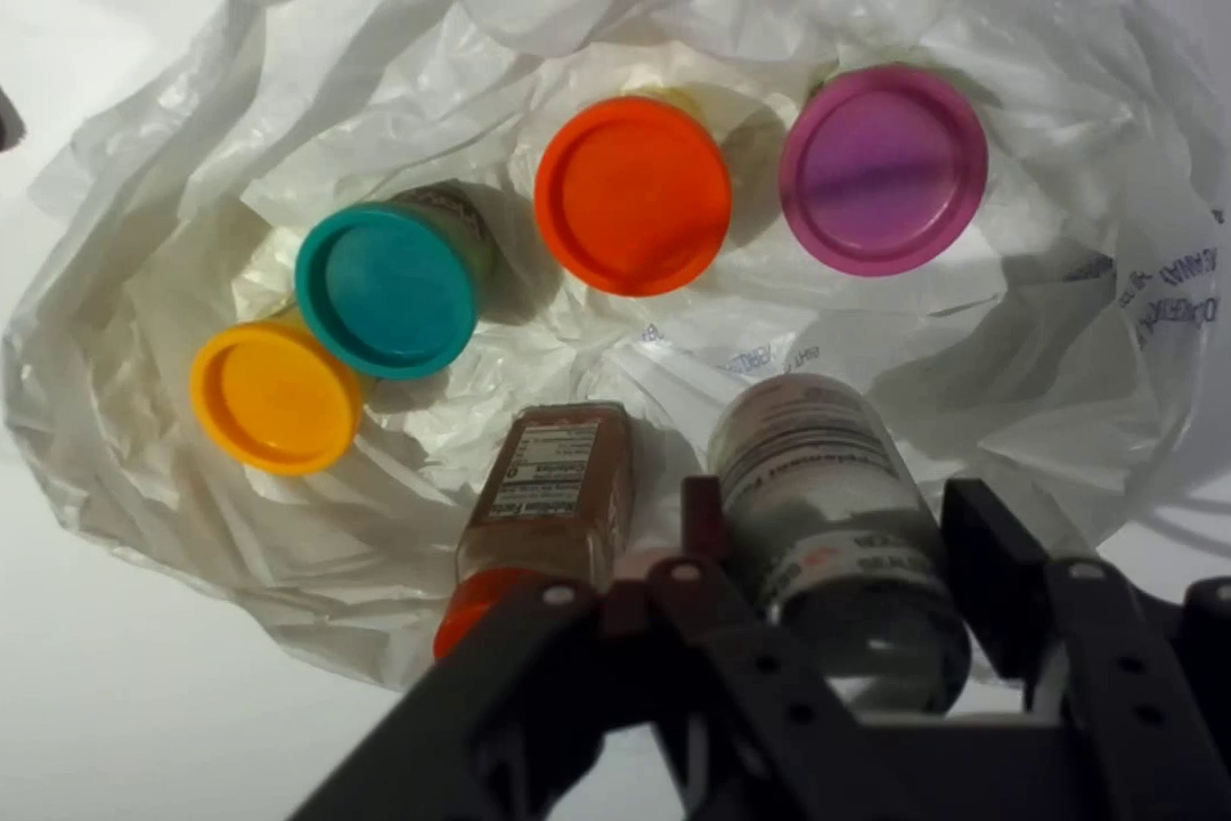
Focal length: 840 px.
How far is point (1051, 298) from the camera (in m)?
0.266
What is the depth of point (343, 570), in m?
0.282
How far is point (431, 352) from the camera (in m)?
0.246
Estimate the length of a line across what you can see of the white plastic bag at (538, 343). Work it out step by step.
Actual span ≈ 31.6 cm
Endpoints: (6, 343), (1203, 343)
Apparent span = 1203 - 6 = 1197 px
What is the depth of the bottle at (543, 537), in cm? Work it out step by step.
Actual span ≈ 4.6 cm
Endpoints: (473, 511), (613, 563)
Apparent span = √((613 - 473)² + (563 - 511)²) = 149 px
Distance from the camera = focal length · actual span / apparent span = 840 · 4.6 / 149 = 25.9 cm
